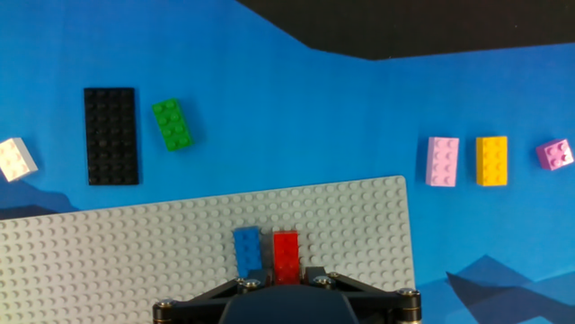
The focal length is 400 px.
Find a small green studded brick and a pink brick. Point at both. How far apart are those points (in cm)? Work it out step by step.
Small green studded brick: pixel (178, 139), depth ~ 26.6 cm
Pink brick: pixel (442, 149), depth ~ 26.9 cm
Offset in the image plane ~ 17.4 cm
Depth offset = 26.9 - 26.6 = 0.3 cm
Total distance = sqrt(offset in the image plane**2 + depth offset**2) = sqrt(17.4**2 + 0.3**2) = 17.4 cm
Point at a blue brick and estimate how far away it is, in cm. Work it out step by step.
Position in the image: (246, 234)
Edges: (236, 253), (259, 250)
Size in the image = sqrt((259 - 236)**2 + (253 - 250)**2) = 23 px
Real size ~ 1.5 cm
Depth = focal length * real size / size in the image = 400 * 1.5 / 23 = 26.1 cm
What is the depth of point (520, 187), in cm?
28.2
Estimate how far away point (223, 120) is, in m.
0.273
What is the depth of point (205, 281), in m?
0.282
